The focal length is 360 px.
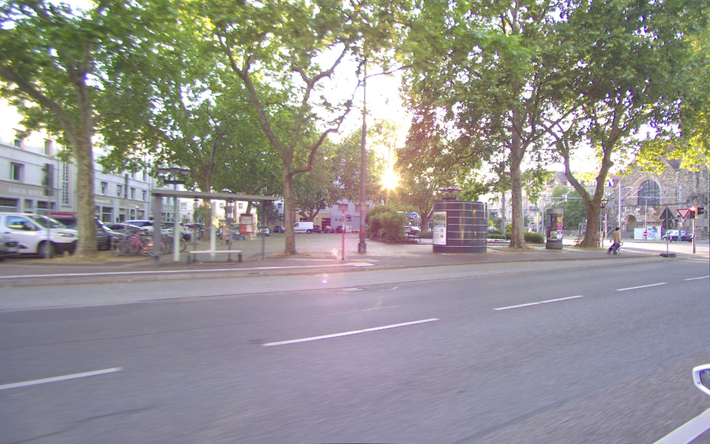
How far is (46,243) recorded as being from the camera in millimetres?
12923

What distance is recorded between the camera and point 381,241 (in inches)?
1083

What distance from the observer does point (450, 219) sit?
62.9 ft

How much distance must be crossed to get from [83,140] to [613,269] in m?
20.4

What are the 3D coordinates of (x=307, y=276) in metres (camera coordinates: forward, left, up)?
(11.49, 1.59, -1.58)

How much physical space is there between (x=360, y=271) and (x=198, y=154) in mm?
22629

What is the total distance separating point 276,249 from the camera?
19.7 meters

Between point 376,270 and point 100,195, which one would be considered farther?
point 100,195

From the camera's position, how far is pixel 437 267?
14521 mm

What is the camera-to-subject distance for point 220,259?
46.1 feet

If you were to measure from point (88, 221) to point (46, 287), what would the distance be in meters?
6.12

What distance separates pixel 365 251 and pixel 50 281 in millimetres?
12950

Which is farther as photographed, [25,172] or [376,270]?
[25,172]

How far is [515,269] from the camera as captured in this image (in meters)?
14.3

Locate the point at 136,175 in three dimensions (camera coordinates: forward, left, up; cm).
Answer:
(5681, 3449, 732)

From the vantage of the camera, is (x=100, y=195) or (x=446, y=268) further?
(x=100, y=195)

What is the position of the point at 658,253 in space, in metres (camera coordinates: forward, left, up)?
(22.02, -18.21, -1.68)

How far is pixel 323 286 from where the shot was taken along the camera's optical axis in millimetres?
9861

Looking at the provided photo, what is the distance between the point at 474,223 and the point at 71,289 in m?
17.1

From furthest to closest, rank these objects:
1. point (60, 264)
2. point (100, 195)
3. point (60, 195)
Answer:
point (100, 195), point (60, 195), point (60, 264)

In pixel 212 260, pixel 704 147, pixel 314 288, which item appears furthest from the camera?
pixel 704 147

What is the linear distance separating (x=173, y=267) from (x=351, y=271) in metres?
5.73

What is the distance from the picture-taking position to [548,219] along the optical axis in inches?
1034
